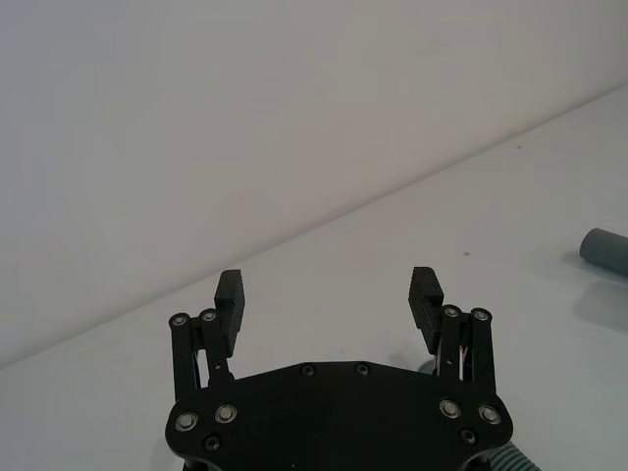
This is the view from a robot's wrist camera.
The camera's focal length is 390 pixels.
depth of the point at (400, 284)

36.0 centimetres

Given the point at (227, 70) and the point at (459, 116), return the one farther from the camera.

the point at (459, 116)

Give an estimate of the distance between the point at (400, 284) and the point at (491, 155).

32.0 centimetres

